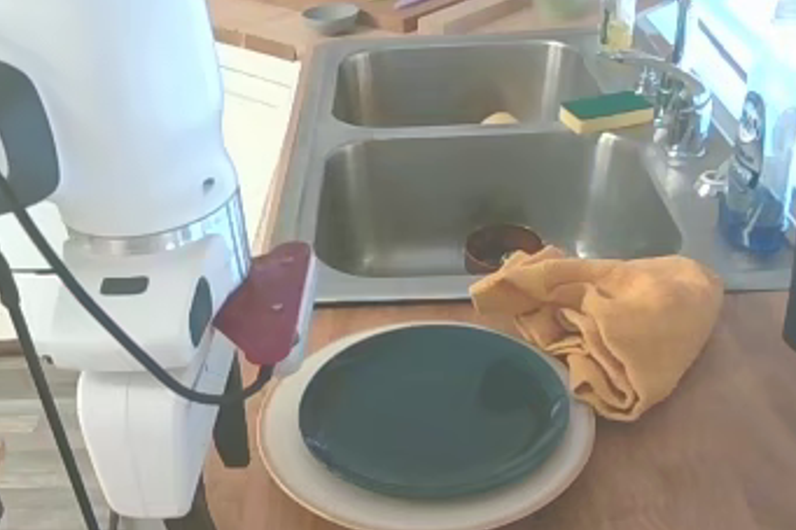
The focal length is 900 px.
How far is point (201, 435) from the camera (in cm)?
45.3
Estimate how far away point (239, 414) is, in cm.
56.6
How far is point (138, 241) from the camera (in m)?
0.41
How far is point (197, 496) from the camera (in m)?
0.47
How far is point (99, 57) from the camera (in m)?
0.36
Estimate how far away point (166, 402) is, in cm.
39.3
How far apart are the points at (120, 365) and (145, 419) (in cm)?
2.7
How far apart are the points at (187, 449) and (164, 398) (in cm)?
4.7
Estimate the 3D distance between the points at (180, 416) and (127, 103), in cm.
13.7
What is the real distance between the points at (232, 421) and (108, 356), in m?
0.19
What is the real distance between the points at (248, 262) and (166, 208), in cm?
6.4
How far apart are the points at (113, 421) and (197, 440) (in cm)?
5.9
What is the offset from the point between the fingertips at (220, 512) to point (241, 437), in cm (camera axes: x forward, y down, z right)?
1.9, -4.3, 1.2
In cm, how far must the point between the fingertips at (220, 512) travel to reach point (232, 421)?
5.6
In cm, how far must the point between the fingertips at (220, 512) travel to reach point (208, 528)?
6.9
